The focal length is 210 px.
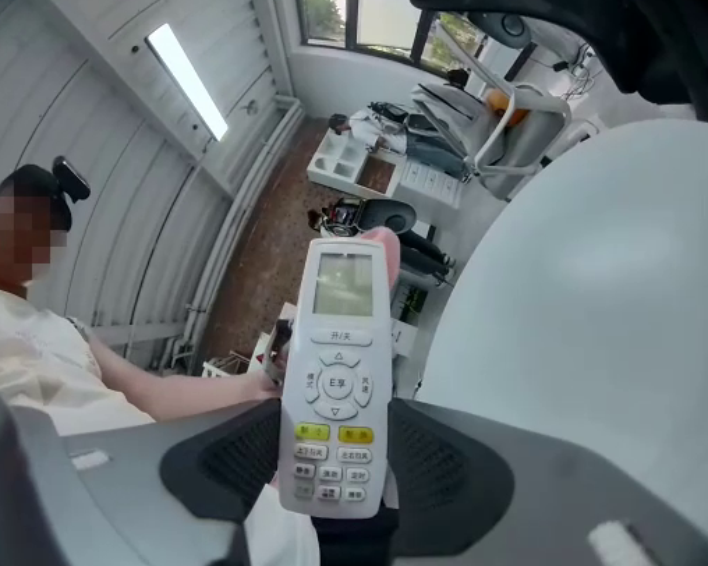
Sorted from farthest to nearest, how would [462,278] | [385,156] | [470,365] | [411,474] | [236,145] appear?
[385,156], [236,145], [462,278], [470,365], [411,474]

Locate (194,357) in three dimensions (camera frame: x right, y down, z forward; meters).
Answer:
(-2.166, 0.995, 2.299)

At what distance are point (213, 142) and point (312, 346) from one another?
2962 millimetres

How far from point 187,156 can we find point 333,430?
265.1 centimetres

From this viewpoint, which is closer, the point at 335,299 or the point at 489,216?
the point at 335,299

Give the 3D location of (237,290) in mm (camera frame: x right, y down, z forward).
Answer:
(-1553, 87, 2571)

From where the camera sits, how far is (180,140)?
1401mm

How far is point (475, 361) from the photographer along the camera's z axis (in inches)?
10.35

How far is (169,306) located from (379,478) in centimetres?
294.5

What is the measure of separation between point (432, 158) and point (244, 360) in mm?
3383

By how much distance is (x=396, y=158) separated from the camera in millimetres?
2740

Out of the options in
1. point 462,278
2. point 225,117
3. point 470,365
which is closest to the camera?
point 470,365

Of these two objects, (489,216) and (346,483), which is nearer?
(346,483)

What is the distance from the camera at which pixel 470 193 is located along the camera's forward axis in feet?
6.840

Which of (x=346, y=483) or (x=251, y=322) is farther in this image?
(x=251, y=322)

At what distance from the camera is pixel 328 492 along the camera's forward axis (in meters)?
0.069

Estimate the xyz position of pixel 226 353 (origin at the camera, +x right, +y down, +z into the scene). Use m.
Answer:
(-1.710, 0.935, 2.438)

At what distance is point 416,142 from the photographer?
85.34 inches

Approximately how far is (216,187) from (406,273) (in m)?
2.487

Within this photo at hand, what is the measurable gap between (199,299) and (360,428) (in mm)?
2828

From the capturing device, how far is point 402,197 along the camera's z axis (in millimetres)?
2474

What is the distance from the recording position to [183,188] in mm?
1718

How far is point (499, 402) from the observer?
192mm
